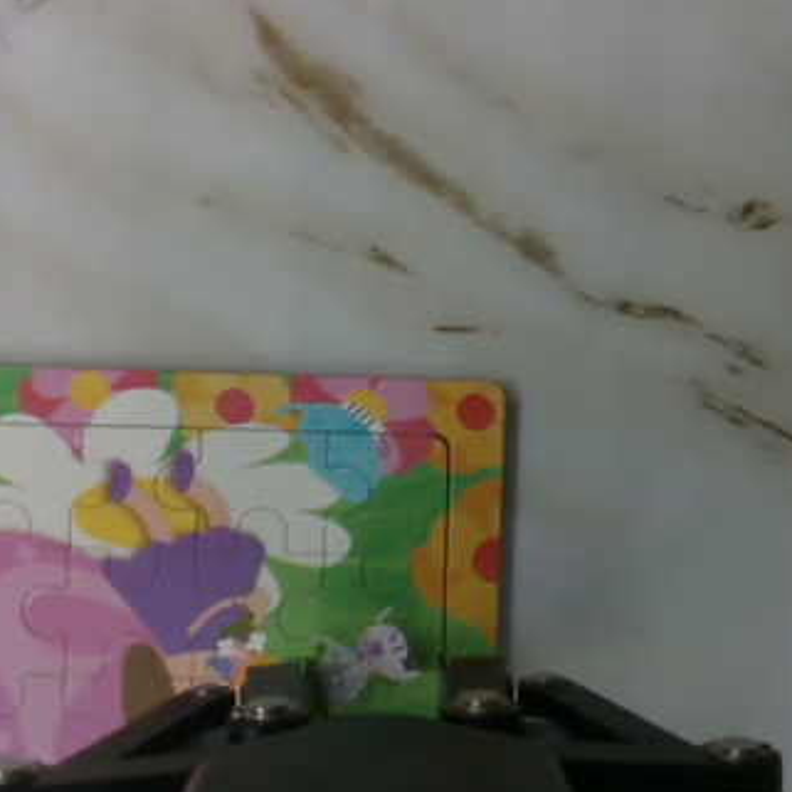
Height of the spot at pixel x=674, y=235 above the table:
0.0 cm
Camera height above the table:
27.4 cm
